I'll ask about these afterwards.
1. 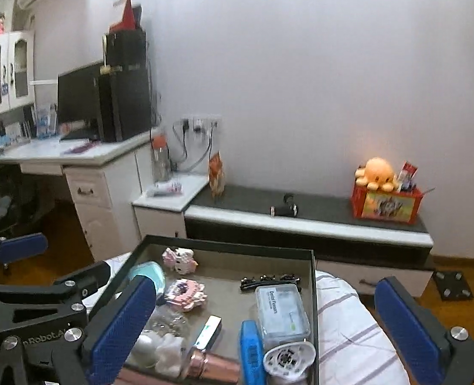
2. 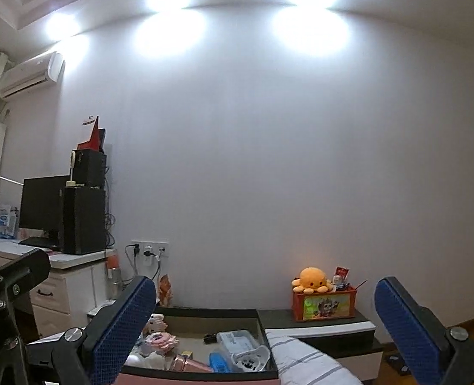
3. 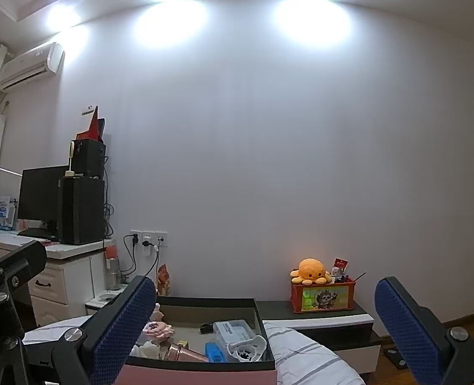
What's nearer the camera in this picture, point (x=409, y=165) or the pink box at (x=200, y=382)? It looks like the pink box at (x=200, y=382) is nearer.
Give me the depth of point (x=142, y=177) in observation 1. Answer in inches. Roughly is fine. I'd say 54 inches.
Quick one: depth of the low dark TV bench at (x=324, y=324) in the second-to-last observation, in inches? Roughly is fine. I'd estimate 46 inches.
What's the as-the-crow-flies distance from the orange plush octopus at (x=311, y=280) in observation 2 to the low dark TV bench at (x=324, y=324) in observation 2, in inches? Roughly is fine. About 10 inches.
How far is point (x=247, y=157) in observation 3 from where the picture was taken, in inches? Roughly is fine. It's about 60 inches away.
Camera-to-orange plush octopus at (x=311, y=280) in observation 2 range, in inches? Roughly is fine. That's 49 inches.
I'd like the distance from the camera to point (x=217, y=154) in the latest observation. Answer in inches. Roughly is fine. Looks like 61 inches.
